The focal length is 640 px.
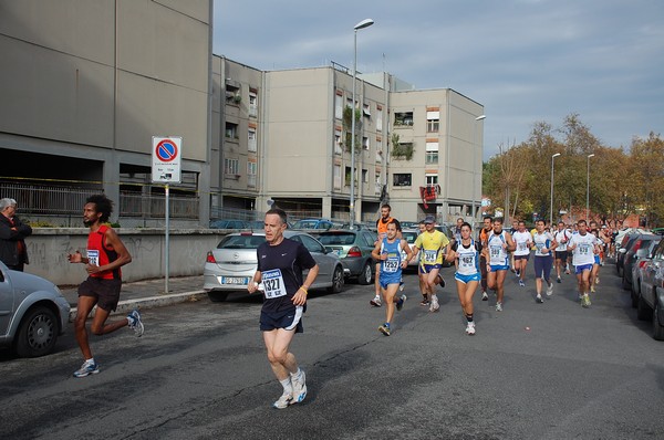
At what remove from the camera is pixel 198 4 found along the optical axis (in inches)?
1078

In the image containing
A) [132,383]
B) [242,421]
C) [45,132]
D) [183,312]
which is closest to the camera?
[242,421]

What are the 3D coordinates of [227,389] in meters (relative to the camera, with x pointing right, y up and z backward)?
(-1.06, -1.72, -6.52)

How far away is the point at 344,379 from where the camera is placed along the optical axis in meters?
7.02

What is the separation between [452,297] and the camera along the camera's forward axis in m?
15.6

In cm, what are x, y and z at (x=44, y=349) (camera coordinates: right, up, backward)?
(-366, -166, -819)

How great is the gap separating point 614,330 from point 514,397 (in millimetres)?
5731

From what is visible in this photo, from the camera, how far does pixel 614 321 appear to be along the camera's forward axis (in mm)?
12367

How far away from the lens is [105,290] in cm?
705

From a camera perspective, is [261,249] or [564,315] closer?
[261,249]

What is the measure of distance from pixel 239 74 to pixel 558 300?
124 feet

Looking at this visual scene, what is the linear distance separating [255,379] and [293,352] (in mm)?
1513

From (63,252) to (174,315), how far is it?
3744 mm

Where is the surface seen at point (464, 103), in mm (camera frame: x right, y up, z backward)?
(12856, 11350, -62531)

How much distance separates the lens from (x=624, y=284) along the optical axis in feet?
64.3

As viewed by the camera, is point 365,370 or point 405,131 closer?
point 365,370

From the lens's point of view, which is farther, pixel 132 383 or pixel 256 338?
pixel 256 338

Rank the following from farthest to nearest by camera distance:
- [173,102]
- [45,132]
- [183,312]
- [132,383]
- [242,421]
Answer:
1. [173,102]
2. [45,132]
3. [183,312]
4. [132,383]
5. [242,421]

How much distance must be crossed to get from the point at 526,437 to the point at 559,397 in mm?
1429

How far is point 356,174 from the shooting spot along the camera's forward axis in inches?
2138

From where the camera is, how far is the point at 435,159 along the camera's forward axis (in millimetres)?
59781

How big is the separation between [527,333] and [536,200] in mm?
59571

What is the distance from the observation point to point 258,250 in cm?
614
